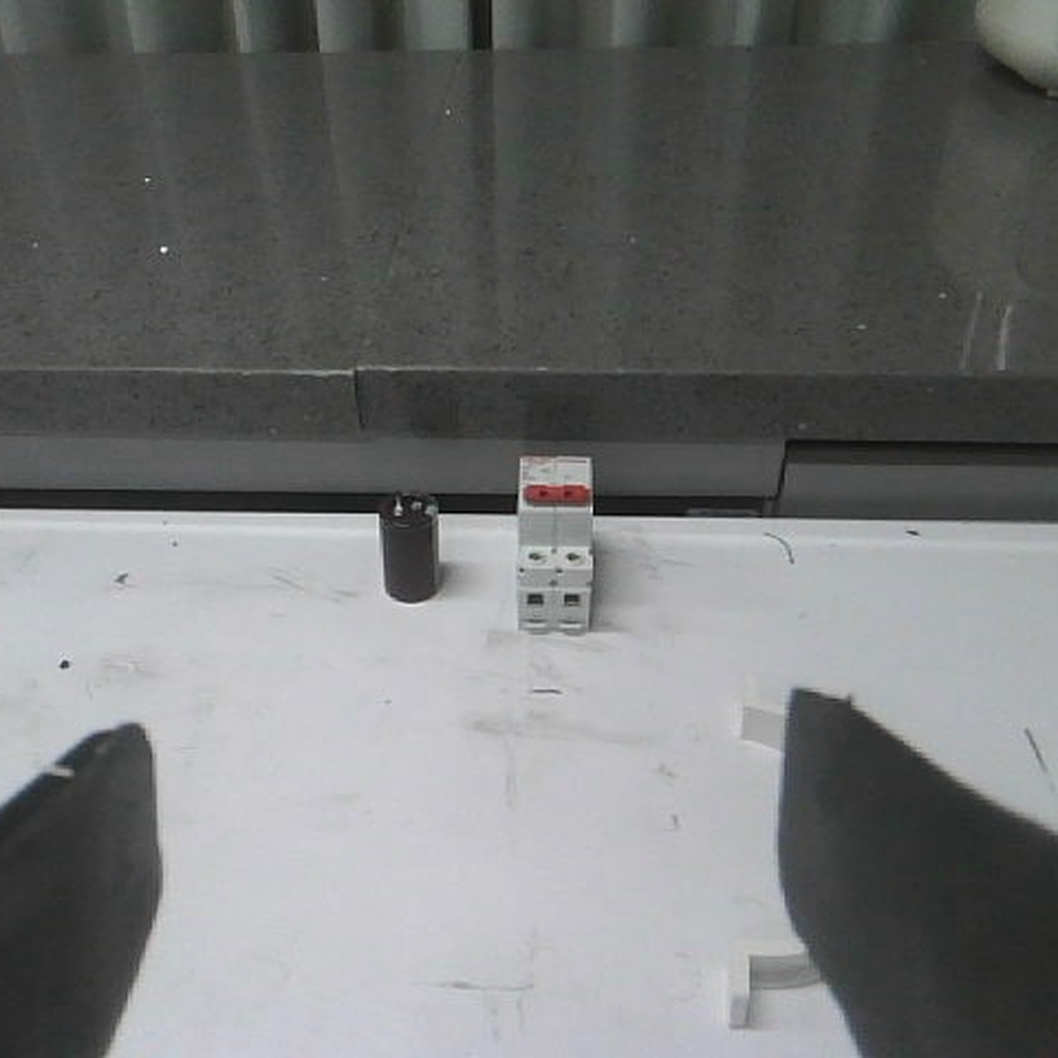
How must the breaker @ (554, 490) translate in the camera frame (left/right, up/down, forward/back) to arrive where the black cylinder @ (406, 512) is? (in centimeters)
left 7.0 cm; down 1.0 cm; forward 2.4 cm
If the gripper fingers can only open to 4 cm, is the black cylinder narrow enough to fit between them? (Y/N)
Y
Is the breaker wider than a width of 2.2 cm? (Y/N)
Y
